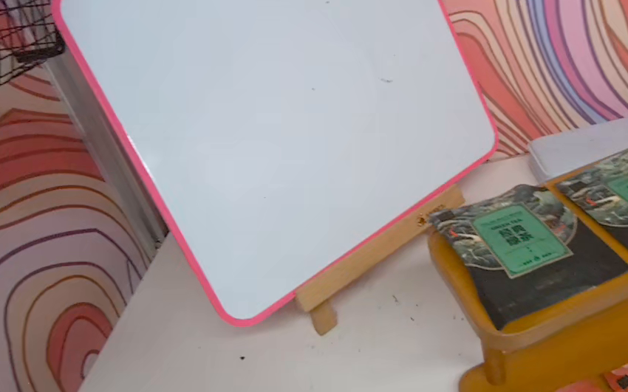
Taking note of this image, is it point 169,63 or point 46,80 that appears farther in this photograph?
point 46,80

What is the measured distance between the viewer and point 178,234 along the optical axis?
0.40 meters

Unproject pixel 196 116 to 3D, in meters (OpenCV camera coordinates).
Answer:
(-0.089, -0.060, 0.420)

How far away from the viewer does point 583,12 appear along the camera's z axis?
21.45 inches

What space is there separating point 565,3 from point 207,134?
1.425 feet

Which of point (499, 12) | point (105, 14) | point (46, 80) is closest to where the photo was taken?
point (105, 14)

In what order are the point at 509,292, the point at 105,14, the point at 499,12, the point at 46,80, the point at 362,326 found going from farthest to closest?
the point at 46,80 → the point at 499,12 → the point at 362,326 → the point at 105,14 → the point at 509,292

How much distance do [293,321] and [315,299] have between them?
0.07m

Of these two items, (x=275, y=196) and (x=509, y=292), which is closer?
(x=509, y=292)

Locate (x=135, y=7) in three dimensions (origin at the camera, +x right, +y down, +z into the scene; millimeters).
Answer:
(-132, -137, 412)

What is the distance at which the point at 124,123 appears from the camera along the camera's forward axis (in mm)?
400

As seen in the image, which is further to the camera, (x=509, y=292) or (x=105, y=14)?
(x=105, y=14)

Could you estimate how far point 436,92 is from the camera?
512 mm

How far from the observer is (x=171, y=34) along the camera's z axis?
1.379 ft

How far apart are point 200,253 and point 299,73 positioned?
0.17 m

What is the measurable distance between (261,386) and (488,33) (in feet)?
1.46

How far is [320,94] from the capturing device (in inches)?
18.26

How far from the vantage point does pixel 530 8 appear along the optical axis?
55.3 centimetres

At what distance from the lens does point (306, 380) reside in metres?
0.43

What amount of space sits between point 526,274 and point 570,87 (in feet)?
1.46

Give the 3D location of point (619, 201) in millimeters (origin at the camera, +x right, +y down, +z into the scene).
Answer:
(178, 3, 261)

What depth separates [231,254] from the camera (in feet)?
1.37

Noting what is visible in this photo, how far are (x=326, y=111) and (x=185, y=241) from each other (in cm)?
16.3
